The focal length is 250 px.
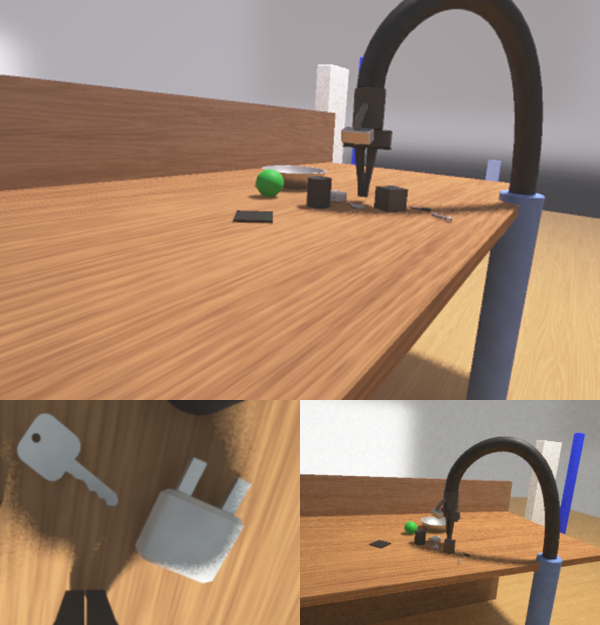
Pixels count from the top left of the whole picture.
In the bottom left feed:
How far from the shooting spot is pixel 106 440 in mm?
115

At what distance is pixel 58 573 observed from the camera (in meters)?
0.118

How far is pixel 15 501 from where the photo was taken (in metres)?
0.107

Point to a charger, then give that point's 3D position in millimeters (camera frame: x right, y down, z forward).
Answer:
(192, 526), at (16, 7, 112)

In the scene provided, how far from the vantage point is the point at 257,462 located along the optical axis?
0.442 ft

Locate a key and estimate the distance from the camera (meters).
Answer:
[58, 455], 0.106 meters

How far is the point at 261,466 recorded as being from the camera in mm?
136

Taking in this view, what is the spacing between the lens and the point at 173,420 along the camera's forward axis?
12.1cm
